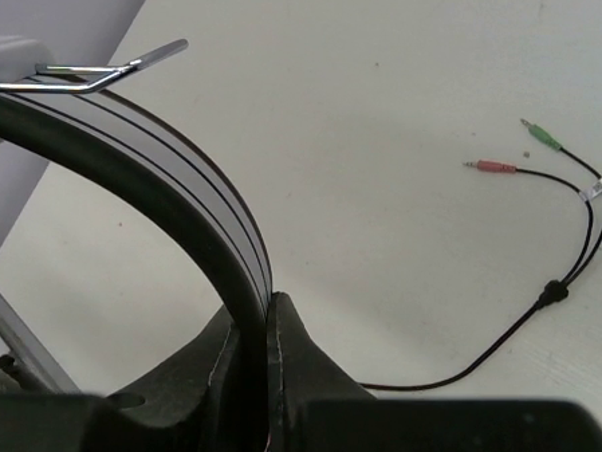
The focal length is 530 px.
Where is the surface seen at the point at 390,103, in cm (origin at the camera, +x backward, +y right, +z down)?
(-58.6, 9.8, -13.3)

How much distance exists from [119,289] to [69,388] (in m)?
0.146

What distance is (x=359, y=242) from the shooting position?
0.543m

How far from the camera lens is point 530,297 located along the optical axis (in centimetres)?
44.6

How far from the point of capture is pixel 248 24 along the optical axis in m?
0.752

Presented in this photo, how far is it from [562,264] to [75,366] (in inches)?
23.45

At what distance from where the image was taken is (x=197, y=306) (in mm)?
619

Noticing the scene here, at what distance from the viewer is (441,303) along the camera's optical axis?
0.481m

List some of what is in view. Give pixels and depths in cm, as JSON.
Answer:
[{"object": "black-and-white headband", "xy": [162, 180], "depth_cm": 9.7}]

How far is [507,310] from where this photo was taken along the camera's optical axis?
17.76 inches

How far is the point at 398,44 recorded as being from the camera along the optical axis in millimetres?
609

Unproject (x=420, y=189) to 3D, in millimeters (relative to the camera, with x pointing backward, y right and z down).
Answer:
(-531, 119, -36)

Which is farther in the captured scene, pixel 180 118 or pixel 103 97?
pixel 180 118

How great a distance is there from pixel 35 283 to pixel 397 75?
24.05 inches

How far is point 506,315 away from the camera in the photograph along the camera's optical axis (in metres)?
0.450

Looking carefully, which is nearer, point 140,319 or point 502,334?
point 502,334

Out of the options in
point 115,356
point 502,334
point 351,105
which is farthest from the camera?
point 115,356

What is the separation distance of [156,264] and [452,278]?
37.9cm
